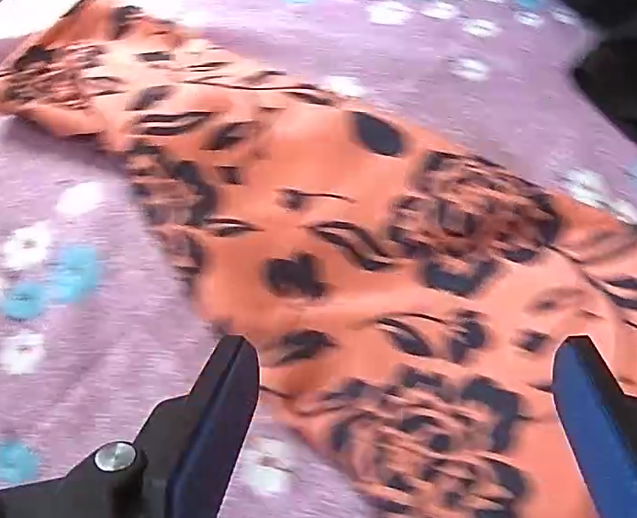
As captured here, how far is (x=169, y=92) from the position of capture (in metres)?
0.26

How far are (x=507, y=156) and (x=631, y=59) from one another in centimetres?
11.6

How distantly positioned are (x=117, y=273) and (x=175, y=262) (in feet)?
0.09

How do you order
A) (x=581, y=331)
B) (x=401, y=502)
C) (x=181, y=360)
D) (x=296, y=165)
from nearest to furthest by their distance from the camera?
(x=401, y=502), (x=581, y=331), (x=181, y=360), (x=296, y=165)

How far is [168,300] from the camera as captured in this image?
0.22 metres

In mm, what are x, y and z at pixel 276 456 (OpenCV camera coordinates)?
(-16, 71, 193)

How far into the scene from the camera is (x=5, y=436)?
0.600 ft

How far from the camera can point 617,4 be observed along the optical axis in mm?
299

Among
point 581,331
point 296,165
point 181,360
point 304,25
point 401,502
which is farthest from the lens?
point 304,25

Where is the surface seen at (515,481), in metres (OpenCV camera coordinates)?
(0.055, 0.067, 0.150)

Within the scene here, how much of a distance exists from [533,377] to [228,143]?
0.16m

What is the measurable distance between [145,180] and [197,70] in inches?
3.27

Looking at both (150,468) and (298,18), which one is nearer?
(150,468)

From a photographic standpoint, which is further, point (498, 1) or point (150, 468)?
point (498, 1)

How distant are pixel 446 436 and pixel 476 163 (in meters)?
0.12

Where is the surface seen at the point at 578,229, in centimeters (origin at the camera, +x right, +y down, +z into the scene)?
(10.8, -1.1, 21.7)

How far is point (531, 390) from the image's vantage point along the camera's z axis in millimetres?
175

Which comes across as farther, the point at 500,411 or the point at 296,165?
the point at 296,165

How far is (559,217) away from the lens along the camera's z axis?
0.22 m

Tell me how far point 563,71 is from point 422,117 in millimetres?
114

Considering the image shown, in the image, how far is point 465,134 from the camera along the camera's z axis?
28.8 centimetres

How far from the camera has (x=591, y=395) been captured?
0.09 metres

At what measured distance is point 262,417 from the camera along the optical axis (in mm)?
202
